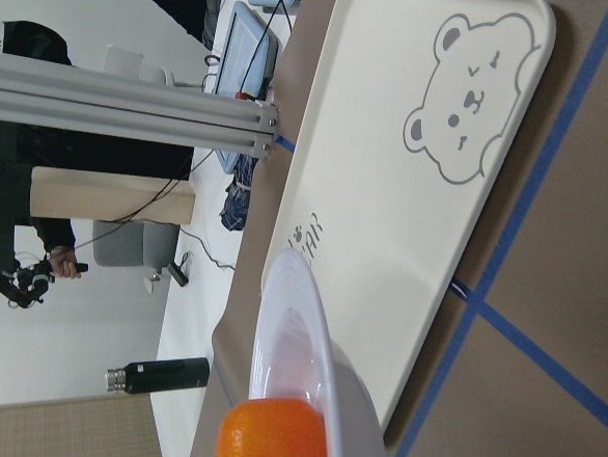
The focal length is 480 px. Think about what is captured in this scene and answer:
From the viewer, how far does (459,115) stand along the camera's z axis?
1.140 feet

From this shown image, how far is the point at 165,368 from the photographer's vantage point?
3.566ft

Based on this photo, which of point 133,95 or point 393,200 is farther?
point 133,95

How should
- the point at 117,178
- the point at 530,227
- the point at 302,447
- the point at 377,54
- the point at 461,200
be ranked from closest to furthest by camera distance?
the point at 302,447
the point at 530,227
the point at 461,200
the point at 377,54
the point at 117,178

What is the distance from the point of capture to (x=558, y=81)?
285mm

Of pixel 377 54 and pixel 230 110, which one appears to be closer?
pixel 377 54

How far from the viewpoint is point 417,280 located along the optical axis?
0.375 m

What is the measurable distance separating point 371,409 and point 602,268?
0.160 meters

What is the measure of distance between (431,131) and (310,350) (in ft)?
0.734

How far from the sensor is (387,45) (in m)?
0.426

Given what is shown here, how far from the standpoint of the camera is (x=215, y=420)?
30.18 inches

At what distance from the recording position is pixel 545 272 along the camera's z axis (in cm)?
28.5

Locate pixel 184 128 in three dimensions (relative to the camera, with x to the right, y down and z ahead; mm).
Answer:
(-142, -119, 569)

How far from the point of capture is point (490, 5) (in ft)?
1.075

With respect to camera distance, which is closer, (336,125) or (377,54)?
(377,54)

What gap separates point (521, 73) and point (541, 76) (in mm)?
18

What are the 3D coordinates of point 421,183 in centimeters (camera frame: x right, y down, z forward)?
(9.2, -3.5, 37.7)

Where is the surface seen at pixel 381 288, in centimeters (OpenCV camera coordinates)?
(6.6, 5.1, 41.3)

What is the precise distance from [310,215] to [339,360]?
0.348 metres

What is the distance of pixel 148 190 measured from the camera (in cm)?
126.1

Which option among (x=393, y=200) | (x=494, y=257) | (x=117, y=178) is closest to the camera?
(x=494, y=257)

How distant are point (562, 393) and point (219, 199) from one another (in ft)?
3.090

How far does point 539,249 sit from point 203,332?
1012mm
